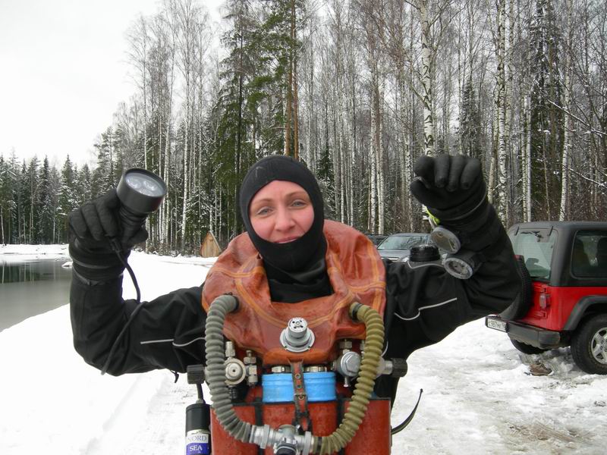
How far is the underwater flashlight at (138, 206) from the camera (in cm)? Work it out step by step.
Edge pixels: (152, 173), (122, 243)
Physical span ≈ 13.7 cm
Span in pixels = sqrt((152 - 122)^2 + (243 - 173)^2) = 76 px
Focal length ≈ 630 px
Distance = focal length * physical span / span in pixels = 630 * 13.7 / 76 = 113.6 cm
